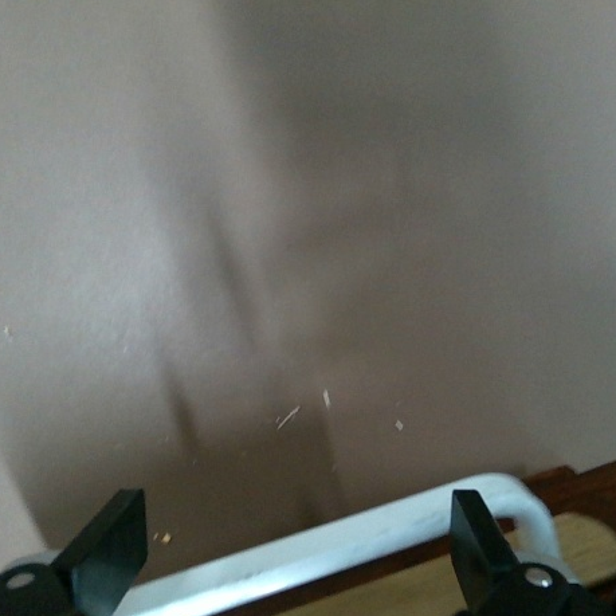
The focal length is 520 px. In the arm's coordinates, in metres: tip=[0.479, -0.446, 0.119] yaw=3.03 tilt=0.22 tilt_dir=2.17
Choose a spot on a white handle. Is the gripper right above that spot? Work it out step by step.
White handle: at (341, 549)
Where the gripper would land: (279, 362)
Gap right in the picture ≈ 0.011 m
Gap up in the picture ≈ -0.012 m
Picture right, in the arm's axes = (cos(yaw), sin(yaw)) = (cos(3.03), sin(3.03)) = (-0.994, 0.111)
Picture up, in the arm's axes = (-sin(yaw), cos(yaw)) = (-0.111, -0.994)
Move = gap right × picture right + gap up × picture up = 0.011 × (-0.994, 0.111) + (-0.012) × (-0.111, -0.994) = (-0.010, 0.013) m
New position = tip + move = (0.479, -0.446) + (-0.010, 0.013) = (0.469, -0.433) m
Length of the move = √((-0.010)² + 0.013²) = 0.016 m
Lined up (within 0.02 m)? 0.016 < 0.02, so yes
